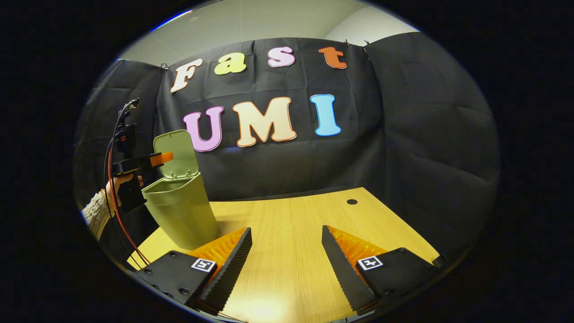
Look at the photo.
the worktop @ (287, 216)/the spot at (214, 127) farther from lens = the spot at (214, 127)
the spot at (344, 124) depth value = 31.2 inches
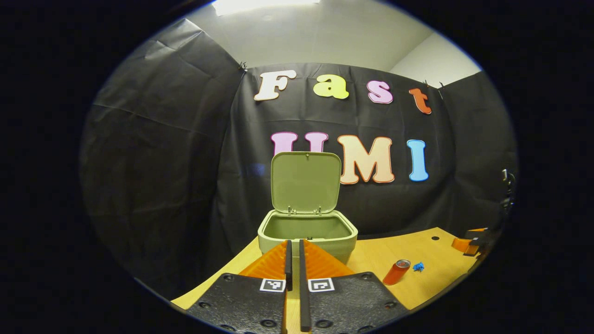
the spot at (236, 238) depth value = 31.4 inches
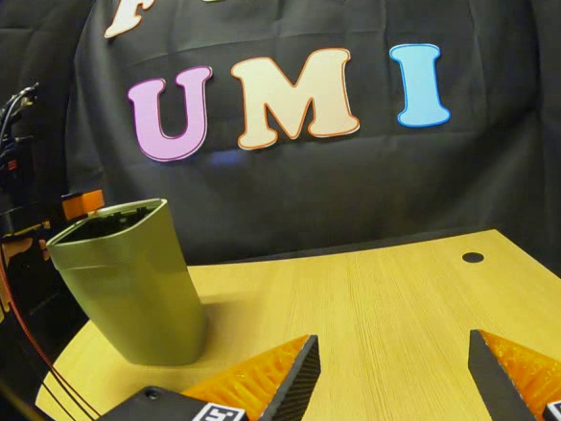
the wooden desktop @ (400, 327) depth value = 19.0 inches
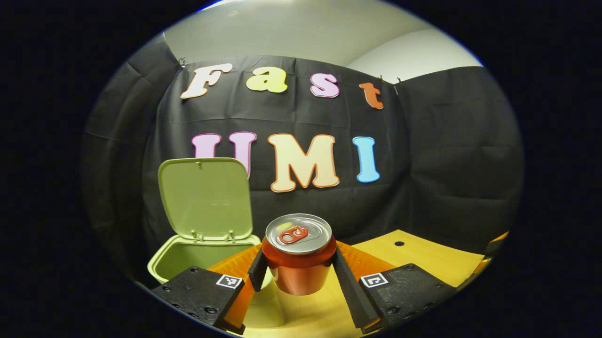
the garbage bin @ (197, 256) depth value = 8.4 inches
